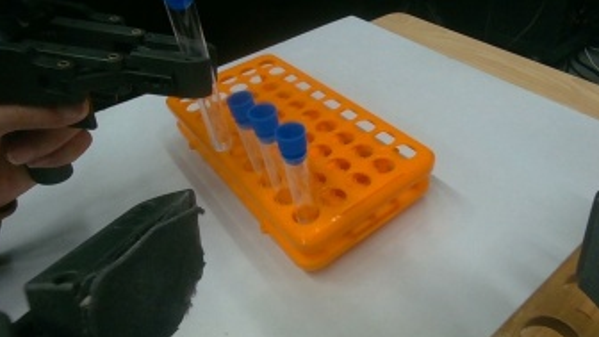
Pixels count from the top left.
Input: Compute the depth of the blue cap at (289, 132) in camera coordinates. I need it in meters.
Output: 0.21 m
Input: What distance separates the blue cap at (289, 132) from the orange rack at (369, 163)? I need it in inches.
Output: 3 in
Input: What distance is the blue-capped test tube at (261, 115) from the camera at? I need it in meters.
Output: 0.22 m
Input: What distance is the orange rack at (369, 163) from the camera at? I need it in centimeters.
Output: 28 cm
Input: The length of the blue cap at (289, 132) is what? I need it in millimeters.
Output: 22 mm
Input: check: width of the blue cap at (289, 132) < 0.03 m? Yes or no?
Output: Yes
